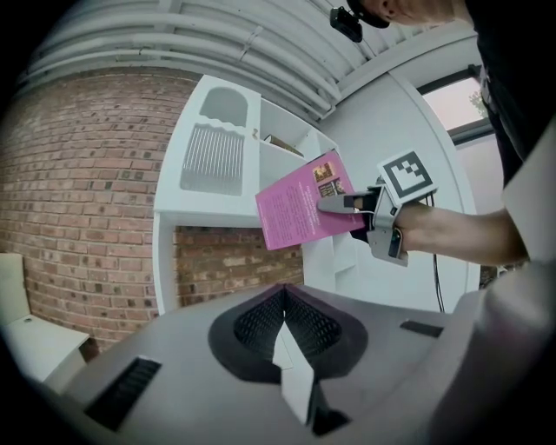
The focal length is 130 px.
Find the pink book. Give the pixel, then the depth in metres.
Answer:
[299,214], 0.281 metres

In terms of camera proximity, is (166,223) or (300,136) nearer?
(166,223)

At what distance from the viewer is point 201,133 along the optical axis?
0.341 m

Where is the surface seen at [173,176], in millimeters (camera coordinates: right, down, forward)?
(-285, -123, 283)

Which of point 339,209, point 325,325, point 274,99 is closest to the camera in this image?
point 325,325

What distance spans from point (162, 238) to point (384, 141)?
5.071 feet

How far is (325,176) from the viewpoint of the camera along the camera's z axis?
0.248 meters

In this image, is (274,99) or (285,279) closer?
(285,279)

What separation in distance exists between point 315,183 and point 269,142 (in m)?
0.381

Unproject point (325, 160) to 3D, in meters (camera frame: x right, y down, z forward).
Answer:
(0.092, -0.127, 0.247)

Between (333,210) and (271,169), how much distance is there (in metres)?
0.566

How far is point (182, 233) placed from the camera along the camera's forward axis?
0.524 metres

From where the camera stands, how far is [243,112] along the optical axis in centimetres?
44.0

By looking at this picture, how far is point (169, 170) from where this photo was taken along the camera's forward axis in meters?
0.278

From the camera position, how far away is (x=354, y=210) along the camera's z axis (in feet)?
0.625

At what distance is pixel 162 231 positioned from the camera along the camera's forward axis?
11.85 inches

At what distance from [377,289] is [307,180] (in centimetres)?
115.1

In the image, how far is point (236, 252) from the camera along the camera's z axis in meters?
0.662
